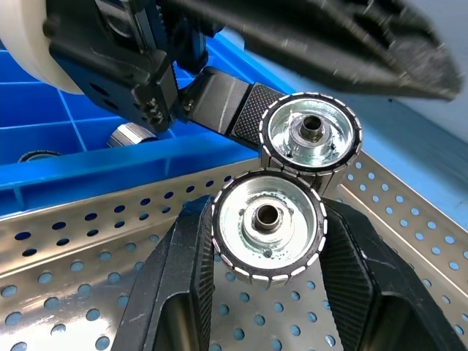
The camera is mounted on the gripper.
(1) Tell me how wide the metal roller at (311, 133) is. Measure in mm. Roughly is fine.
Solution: Approx. 33 mm.
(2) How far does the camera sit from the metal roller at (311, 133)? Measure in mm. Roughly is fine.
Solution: Approx. 89 mm.
